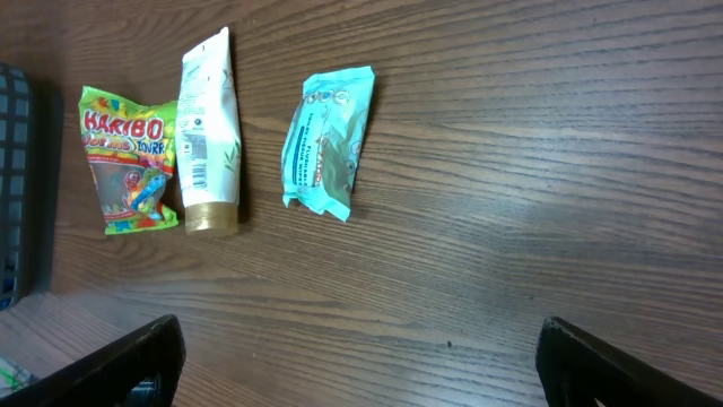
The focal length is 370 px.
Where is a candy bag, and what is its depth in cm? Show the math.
Location: (127, 129)
Endpoints: (127, 99), (128, 231)
Size in the image = √((128 - 127)² + (231 - 99)²) = 132 px
True size ≈ 16.2 cm
Depth = focal length × true size / size in the image = 370 × 16.2 / 132 = 45.4 cm
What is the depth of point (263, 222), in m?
0.373
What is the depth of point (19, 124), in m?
0.491
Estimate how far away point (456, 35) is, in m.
0.285
